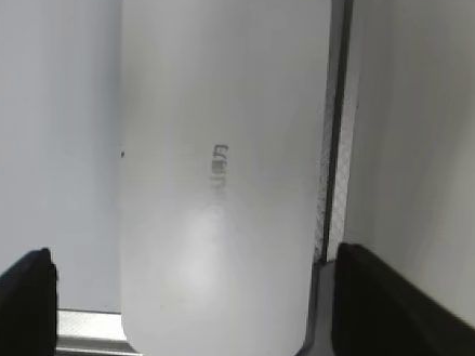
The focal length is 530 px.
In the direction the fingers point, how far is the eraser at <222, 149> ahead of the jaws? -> Looks like 5.9 centimeters.
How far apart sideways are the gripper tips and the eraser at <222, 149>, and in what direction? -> 1.1 centimeters right, roughly.
